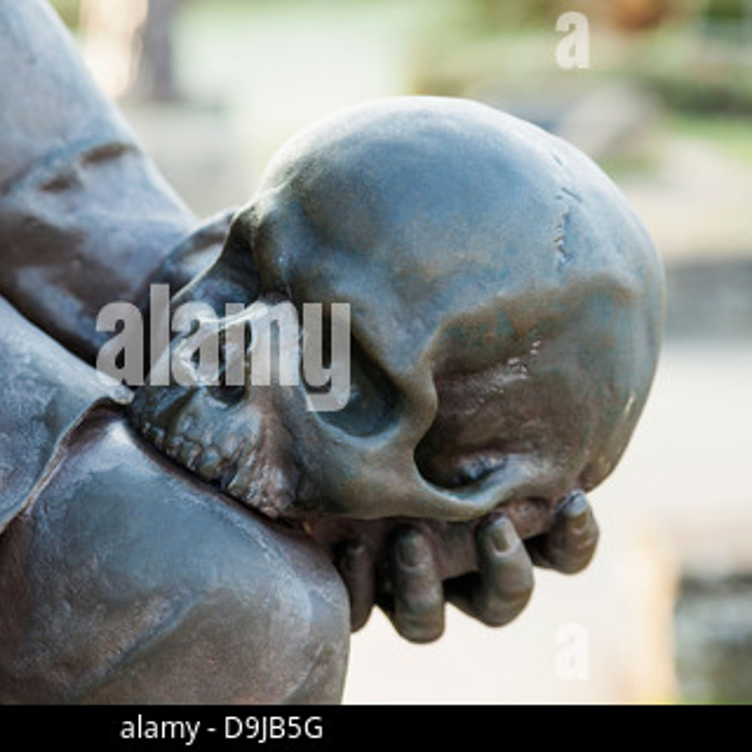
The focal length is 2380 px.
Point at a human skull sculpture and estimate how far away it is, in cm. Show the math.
Position in the image: (428, 320)
Opposite edges: (146, 433), (645, 231)
Span in the image = sqrt((645 - 146)^2 + (433 - 231)^2) = 538 px
Actual span: about 19.5 cm
Depth = focal length * actual span / span in the image = 2380 * 19.5 / 538 = 86.3 cm
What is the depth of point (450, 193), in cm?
85.2
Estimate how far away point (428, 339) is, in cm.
84.6
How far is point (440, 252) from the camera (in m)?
0.847
